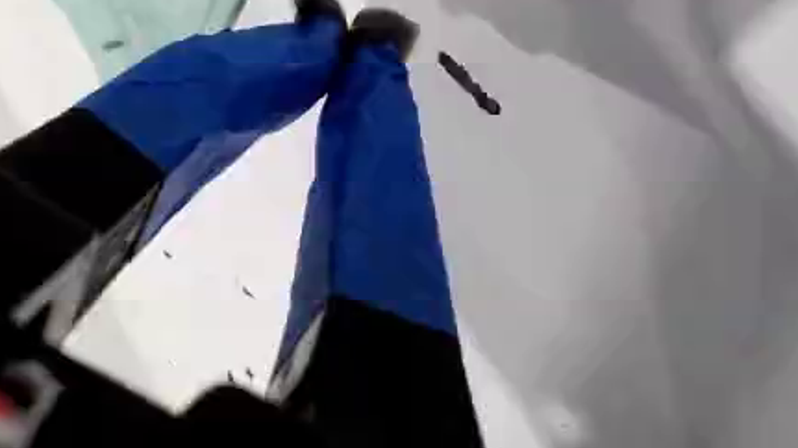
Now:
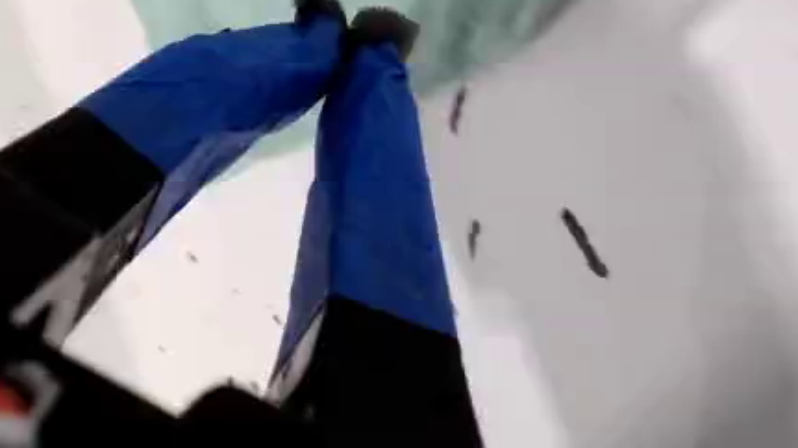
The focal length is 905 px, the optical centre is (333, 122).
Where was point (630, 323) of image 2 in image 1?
[525, 140]
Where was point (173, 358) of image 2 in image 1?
[171, 368]
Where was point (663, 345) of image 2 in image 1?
[564, 151]
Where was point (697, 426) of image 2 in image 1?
[627, 236]
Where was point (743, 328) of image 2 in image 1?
[633, 92]
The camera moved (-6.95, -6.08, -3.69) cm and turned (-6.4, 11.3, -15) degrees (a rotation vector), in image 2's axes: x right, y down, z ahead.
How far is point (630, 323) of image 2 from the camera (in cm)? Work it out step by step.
Match in image 1: (525, 140)
Lens distortion: small
Corrected for the turn = (525, 140) rotated by (6.4, -11.3, 15) degrees = (348, 65)
Shift in x = 348 − 630 = -282 px
Pixels from centre = 348 − 333 = 15 px
Depth = (focal length × move right − pixels from centre × move ahead) / shift = (905 × (-6.95) − 15 × (-3.69)) / (-282) = (-6289.75 − (-55.35)) / (-282) = -6234.4 / (-282) = 22.1 cm
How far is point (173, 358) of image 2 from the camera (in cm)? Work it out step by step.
Match in image 1: (171, 368)
Lens distortion: small
Corrected for the turn = (171, 368) rotated by (6.4, -11.3, 15) degrees = (-64, 199)
Shift in x = -64 − 173 = -237 px
Pixels from centre = -64 − 333 = -397 px
Depth = (focal length × move right − pixels from centre × move ahead) / shift = (905 × (-6.95) − (-397) × (-3.69)) / (-237) = (-6289.75 − 1464.93) / (-237) = -7754.68 / (-237) = 32.7 cm
